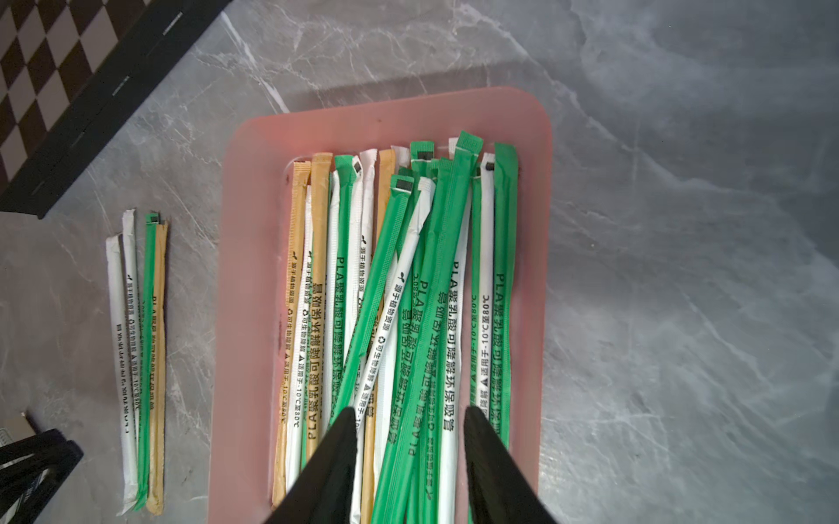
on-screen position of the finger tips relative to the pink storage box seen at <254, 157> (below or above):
Below.
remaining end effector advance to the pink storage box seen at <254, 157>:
14 cm.
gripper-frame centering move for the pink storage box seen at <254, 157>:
Left: 11 cm / up: 6 cm.
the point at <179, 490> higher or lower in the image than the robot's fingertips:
Lower.
